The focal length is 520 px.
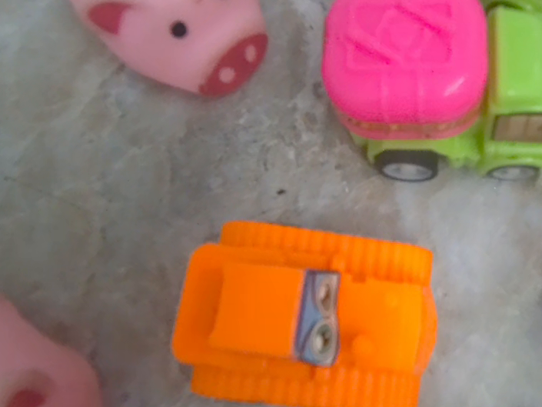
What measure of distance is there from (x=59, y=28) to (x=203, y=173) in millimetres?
48

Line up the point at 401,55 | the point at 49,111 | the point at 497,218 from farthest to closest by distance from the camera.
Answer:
1. the point at 49,111
2. the point at 497,218
3. the point at 401,55

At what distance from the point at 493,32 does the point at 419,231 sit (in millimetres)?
43

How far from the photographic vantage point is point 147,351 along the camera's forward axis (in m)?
0.116

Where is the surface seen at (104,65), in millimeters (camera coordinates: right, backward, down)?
(-35, -132, -30)

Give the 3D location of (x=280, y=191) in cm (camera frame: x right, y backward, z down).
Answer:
(0.3, -11.7, -0.3)

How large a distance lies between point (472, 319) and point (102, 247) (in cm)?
7.9

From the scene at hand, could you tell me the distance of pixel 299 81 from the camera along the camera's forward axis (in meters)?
0.122

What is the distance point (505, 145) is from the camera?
0.092 meters

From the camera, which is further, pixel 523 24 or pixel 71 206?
pixel 71 206

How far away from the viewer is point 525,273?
103mm

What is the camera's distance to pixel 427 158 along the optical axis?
3.95 inches

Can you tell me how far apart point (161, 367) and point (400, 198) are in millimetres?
57

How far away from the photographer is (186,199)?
121 millimetres

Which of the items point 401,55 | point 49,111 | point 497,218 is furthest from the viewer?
point 49,111

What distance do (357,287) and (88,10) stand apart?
64 mm

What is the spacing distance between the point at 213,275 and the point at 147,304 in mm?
30

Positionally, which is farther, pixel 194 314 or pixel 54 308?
pixel 54 308

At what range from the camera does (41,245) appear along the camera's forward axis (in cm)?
12.5

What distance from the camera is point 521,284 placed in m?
0.102

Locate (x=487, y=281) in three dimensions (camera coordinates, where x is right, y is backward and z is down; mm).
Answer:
(46, -104, 16)

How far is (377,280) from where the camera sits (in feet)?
0.286
